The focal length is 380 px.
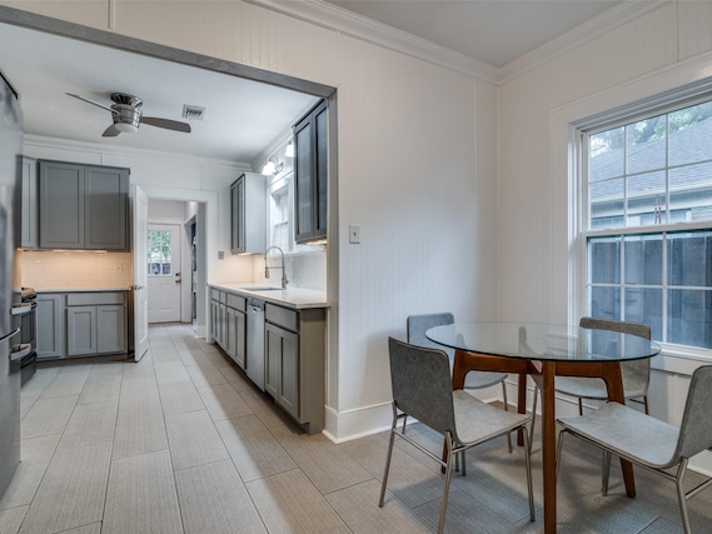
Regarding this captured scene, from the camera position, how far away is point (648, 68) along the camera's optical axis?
2271 mm

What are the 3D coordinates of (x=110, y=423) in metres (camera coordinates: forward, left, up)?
(2.83, 1.79, -1.15)

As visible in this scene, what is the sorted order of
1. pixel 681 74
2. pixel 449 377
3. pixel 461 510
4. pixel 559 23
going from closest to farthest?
pixel 449 377 < pixel 461 510 < pixel 681 74 < pixel 559 23

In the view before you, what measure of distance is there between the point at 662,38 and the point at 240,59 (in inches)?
96.8

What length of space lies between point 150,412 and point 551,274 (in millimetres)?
3281

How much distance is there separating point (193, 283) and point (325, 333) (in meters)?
6.14

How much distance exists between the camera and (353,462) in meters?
2.23

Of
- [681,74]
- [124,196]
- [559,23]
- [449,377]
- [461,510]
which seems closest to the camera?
[449,377]

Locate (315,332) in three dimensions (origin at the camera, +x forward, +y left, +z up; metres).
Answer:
(2.61, 0.27, -0.44)

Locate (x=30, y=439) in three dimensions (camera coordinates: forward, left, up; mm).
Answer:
(2548, 2139, -1137)

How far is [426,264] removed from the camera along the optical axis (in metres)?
2.90

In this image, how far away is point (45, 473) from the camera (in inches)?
84.0

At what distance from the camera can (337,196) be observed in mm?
2551

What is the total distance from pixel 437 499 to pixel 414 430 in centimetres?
80

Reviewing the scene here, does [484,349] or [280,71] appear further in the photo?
[280,71]

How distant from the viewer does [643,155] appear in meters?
2.44

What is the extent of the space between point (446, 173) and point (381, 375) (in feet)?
5.32

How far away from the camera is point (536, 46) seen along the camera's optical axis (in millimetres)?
2829

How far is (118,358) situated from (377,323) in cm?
376

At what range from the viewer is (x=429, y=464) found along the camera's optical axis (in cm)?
220

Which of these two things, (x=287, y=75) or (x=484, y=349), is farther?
(x=287, y=75)

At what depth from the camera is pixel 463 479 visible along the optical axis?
6.70 feet

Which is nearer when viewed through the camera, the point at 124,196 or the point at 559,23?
the point at 559,23
